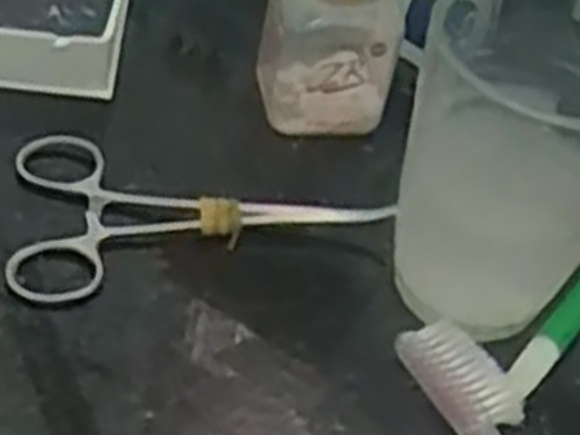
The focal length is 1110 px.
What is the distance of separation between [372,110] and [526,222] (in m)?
0.086

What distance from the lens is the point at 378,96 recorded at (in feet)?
1.268

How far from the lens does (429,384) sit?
0.318 meters

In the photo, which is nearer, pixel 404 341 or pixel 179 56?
pixel 404 341

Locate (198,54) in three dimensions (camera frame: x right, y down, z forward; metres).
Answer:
(-0.044, -0.078, 0.528)

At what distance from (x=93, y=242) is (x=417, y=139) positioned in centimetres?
10.3

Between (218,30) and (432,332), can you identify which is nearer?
(432,332)

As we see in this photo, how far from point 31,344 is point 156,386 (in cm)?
3.8

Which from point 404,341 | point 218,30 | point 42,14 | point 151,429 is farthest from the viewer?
point 218,30

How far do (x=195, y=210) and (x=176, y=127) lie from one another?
0.206 m

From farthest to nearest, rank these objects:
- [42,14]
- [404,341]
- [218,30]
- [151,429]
[218,30] > [42,14] > [404,341] > [151,429]

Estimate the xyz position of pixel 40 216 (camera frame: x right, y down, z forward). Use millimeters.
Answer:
(-79, 0, 346)

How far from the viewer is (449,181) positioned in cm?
32.1

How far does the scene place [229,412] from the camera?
1.004 feet

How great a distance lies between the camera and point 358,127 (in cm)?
39.4

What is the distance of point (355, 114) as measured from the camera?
0.390 metres

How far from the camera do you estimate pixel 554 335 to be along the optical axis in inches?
13.29

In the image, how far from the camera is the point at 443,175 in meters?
0.320

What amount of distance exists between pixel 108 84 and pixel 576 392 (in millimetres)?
186

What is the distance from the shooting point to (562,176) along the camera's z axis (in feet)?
1.049

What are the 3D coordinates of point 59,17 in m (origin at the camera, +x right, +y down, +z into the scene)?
(-0.081, -0.071, 0.385)

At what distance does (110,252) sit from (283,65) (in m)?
0.091
